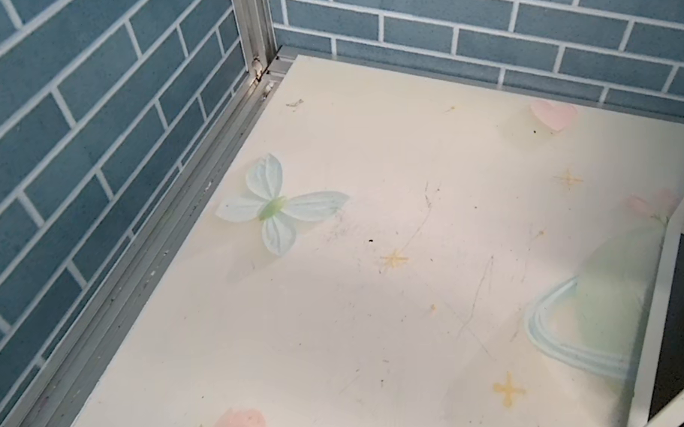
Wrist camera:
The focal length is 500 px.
- What is the distance between the camera and point x=189, y=31? Measure in centimetres. Leave out the unit.
= 54.4
- Depth estimate for point x=43, y=205, please. Measure in centimetres. Leave out the unit.
= 44.3
- Looking at this photo, what's the depth of point x=204, y=214? Measure in centimetres. Leave out the unit.
= 49.2
